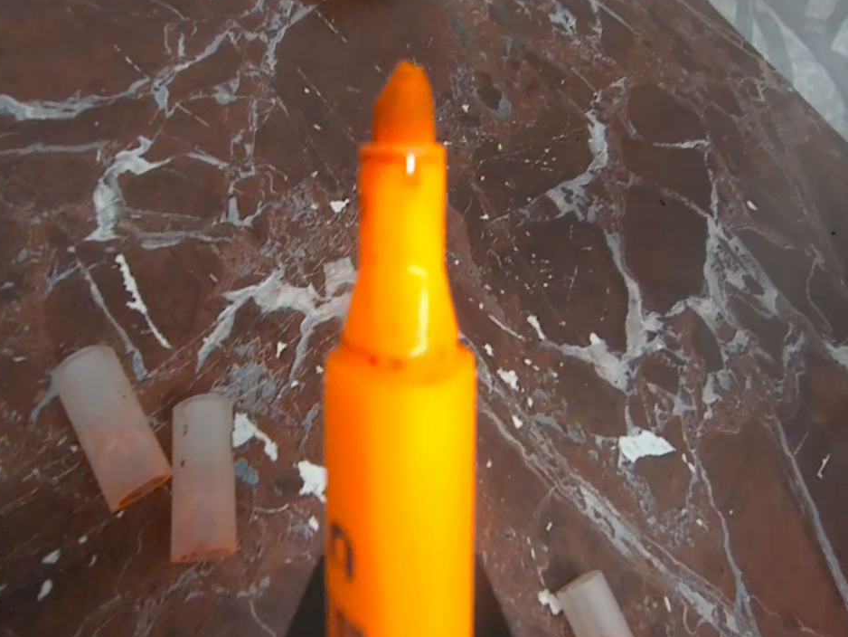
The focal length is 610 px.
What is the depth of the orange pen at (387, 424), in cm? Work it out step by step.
Actual size: about 1.4 cm
Endpoints: (325, 424), (475, 424)
Size in the image = 475 - 325 = 150 px
Distance = focal length * actual size / size in the image = 610 * 1.4 / 150 = 5.7 cm
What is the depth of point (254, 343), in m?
0.189
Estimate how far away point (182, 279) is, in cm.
19.0
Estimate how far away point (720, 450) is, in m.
0.251
